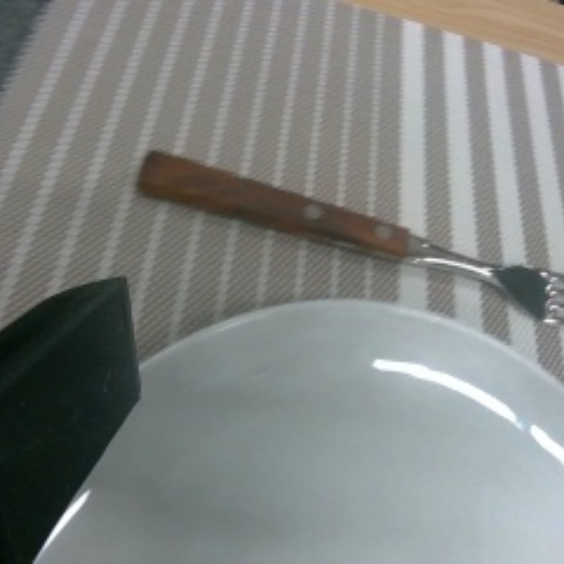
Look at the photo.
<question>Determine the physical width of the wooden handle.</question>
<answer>0.014 meters.</answer>
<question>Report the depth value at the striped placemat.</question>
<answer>0.236 meters.</answer>
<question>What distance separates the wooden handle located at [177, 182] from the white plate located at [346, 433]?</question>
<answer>0.104 meters.</answer>
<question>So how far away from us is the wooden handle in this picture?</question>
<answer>0.181 meters.</answer>
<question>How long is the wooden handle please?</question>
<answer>0.100 meters.</answer>
